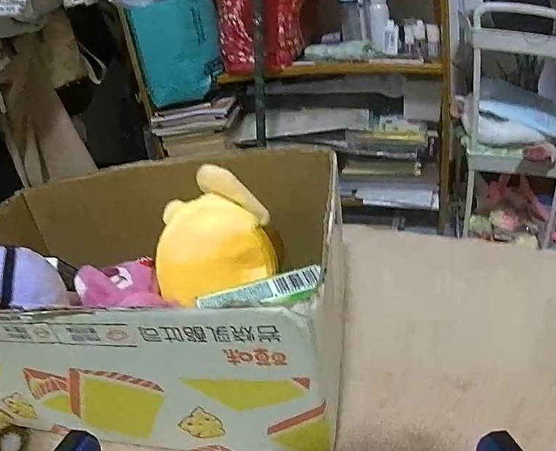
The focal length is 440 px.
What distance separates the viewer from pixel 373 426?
0.727 ft

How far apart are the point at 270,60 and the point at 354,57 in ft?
0.559

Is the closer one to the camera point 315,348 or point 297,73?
point 315,348

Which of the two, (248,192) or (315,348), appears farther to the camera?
(248,192)

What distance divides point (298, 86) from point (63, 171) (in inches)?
24.06

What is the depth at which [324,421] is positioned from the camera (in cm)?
18.6

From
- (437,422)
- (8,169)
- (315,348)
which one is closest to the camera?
(315,348)

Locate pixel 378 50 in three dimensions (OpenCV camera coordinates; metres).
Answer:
(0.210, -0.385, 0.892)

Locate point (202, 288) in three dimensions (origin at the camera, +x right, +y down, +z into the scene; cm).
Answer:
(-4.5, 3.7, 26.2)

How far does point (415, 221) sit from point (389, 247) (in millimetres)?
719

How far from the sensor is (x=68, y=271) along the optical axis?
0.886 feet

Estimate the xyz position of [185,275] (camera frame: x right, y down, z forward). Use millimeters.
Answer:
(-56, 29, 263)

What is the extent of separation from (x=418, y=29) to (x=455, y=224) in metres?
0.467

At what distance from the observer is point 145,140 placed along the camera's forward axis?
1089mm

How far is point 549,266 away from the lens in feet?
1.030

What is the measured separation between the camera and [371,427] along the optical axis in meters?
0.222

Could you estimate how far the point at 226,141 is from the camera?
1013 mm

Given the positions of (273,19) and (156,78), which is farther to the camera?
(156,78)

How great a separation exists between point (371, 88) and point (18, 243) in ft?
2.693

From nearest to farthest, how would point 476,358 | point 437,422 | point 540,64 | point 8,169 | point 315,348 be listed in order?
1. point 315,348
2. point 437,422
3. point 476,358
4. point 540,64
5. point 8,169

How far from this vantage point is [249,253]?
26.2 centimetres

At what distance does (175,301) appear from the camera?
0.247 m

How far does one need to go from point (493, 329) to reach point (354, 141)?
2.474 feet
